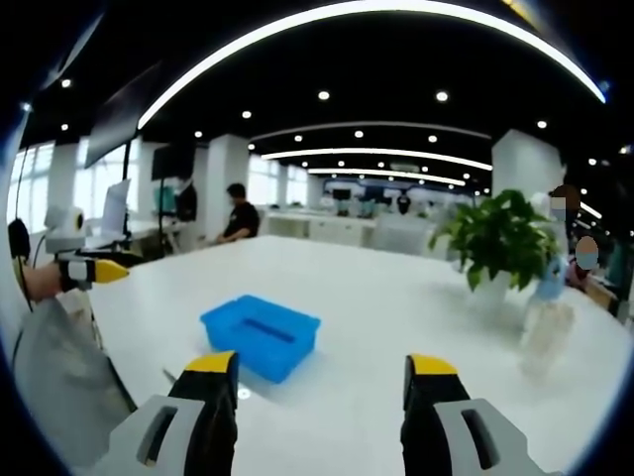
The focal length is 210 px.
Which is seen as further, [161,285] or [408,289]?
[408,289]

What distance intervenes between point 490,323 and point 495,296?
0.805ft

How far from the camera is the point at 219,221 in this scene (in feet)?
12.053

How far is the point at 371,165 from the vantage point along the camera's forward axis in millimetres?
4818

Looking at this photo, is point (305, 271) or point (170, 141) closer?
point (305, 271)

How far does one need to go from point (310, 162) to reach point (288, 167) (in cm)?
60.5

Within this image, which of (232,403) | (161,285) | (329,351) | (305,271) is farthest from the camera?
(305,271)

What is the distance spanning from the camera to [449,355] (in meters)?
0.299

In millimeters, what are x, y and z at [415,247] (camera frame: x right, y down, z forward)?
(739, -46, 1509)

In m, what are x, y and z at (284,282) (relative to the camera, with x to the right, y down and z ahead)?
(-0.105, 0.086, 0.620)

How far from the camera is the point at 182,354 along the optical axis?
0.857 ft

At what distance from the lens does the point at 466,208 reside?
0.492m

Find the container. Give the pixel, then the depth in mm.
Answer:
(261, 336), 344 mm

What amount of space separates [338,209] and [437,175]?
270.8 cm

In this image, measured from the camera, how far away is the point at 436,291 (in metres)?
0.600

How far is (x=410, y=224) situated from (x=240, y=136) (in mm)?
3672

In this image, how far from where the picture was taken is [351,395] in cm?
23.4

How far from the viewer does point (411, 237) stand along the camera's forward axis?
1.526 metres
